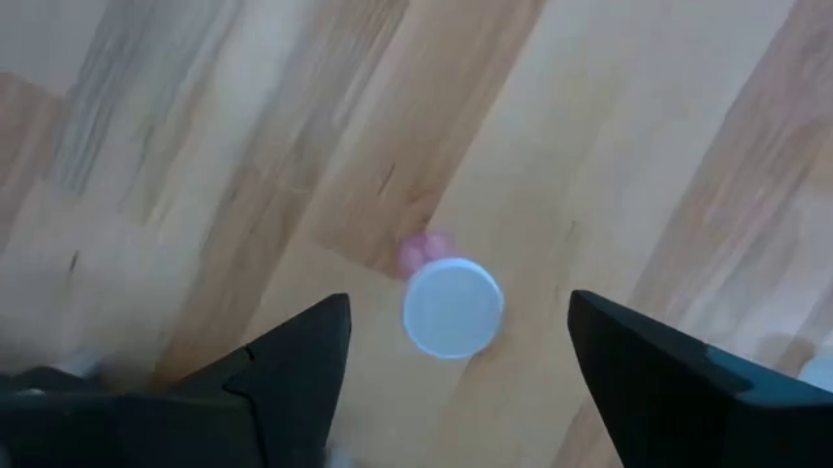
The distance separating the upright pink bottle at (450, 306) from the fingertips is 5 millimetres.
